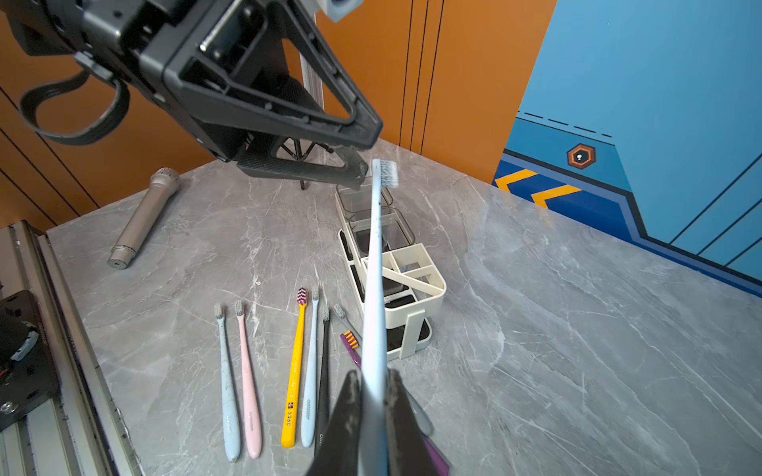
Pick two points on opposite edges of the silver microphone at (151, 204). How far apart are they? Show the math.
Actual size ≈ 22.1 cm
Edges: (117, 268), (171, 169)
Apparent size = sqrt((171 - 117)^2 + (268 - 169)^2) = 113 px
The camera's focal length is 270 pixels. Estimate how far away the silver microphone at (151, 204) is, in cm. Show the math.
Depth = focal length * actual size / apparent size = 270 * 22.1 / 113 = 52.8 cm
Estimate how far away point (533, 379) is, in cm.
33.4
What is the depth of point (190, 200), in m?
0.56
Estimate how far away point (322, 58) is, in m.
0.12
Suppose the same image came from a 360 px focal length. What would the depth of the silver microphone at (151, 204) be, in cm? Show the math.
Depth = focal length * actual size / apparent size = 360 * 22.1 / 113 = 70.4 cm
